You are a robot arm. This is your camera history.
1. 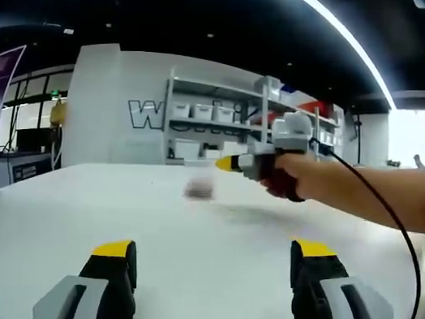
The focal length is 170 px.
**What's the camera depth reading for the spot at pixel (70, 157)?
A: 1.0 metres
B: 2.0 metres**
B

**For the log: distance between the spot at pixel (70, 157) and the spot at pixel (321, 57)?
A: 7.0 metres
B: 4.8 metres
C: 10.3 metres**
B

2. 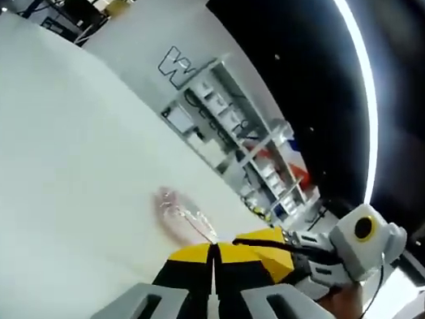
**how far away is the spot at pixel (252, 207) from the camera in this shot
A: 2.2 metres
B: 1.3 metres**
B

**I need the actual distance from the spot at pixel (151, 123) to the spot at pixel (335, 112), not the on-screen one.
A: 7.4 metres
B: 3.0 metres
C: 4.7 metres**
B

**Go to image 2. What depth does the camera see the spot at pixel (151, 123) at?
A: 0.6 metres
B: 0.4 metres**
A

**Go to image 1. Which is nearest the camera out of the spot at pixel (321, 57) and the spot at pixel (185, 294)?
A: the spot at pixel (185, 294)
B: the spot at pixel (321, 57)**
A

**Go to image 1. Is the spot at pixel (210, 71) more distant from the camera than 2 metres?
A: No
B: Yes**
B

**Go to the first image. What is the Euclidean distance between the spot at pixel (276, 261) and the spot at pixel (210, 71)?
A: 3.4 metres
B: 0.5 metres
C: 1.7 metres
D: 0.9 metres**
A

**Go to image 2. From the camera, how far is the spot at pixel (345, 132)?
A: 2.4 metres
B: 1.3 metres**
A

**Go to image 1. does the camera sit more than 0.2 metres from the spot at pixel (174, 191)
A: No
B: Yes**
B

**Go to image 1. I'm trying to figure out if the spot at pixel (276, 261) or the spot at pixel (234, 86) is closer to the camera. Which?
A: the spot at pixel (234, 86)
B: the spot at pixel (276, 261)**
B

